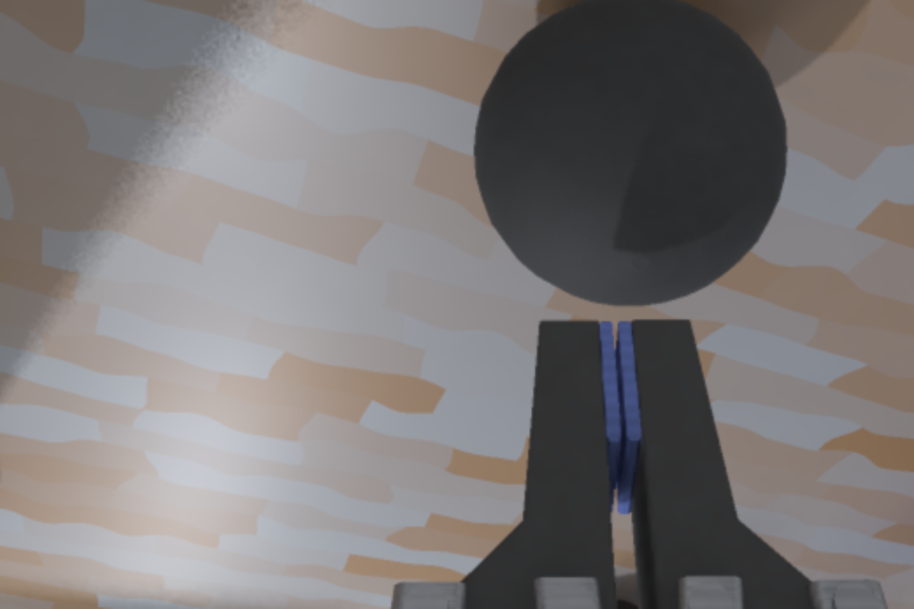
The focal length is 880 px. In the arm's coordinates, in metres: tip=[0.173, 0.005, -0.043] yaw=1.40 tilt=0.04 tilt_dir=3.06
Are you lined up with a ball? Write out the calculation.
Ball: at (630, 150)
Where the gripper would land: (603, 261)
Gap right in the image ≈ 0.004 m
Gap up in the image ≈ 0.019 m
Image right, in the arm's axes = (cos(yaw), sin(yaw)) = (cos(1.40), sin(1.40)) = (0.170, 0.985)
Image up, in the arm's axes = (-sin(yaw), cos(yaw)) = (-0.985, 0.170)
Move = gap right × image right + gap up × image up = 0.004 × (0.170, 0.985) + 0.019 × (-0.985, 0.170) = (-0.018, 0.007) m
Target = tip + move = (0.173, 0.005) + (-0.018, 0.007) = (0.155, 0.012) m
Length of the move = √((-0.018)² + 0.007²) = 0.019 m
Lined up (within 0.02 m)? 0.019 < 0.02, so yes
